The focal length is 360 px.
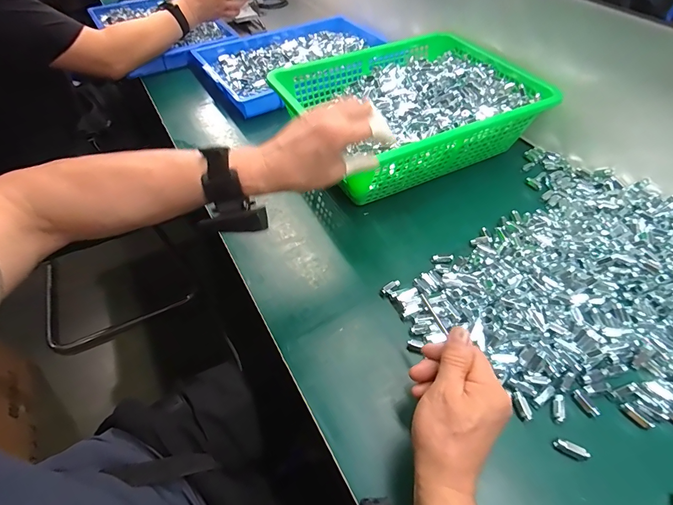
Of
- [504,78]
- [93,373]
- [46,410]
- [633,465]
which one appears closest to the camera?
[633,465]

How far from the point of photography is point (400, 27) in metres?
0.887

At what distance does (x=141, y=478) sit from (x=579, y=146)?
0.772 metres

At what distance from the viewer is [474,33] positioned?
2.452 feet

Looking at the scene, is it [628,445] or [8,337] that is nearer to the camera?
[628,445]

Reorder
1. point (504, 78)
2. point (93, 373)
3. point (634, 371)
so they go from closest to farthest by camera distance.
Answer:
1. point (634, 371)
2. point (504, 78)
3. point (93, 373)

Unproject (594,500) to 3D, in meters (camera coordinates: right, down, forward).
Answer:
(0.232, 0.223, 0.326)

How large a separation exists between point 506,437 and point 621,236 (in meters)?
0.320

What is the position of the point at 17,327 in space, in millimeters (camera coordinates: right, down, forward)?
(-1063, 249, 1208)

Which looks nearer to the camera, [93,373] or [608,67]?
[608,67]

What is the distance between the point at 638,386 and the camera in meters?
0.381

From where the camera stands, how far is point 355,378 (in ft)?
1.288

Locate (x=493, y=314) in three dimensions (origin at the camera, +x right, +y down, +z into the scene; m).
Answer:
(0.180, 0.071, 0.416)

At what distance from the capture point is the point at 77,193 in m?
0.322

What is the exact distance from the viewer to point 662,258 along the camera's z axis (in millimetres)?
460

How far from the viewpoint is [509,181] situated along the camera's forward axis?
23.53 inches

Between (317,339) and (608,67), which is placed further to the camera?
(608,67)

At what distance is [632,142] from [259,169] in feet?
1.794

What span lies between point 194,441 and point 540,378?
0.427 metres

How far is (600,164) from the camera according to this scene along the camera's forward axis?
22.42 inches

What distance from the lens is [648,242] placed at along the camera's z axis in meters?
0.478

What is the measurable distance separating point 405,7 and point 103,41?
0.654m

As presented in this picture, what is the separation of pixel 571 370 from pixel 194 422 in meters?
0.466
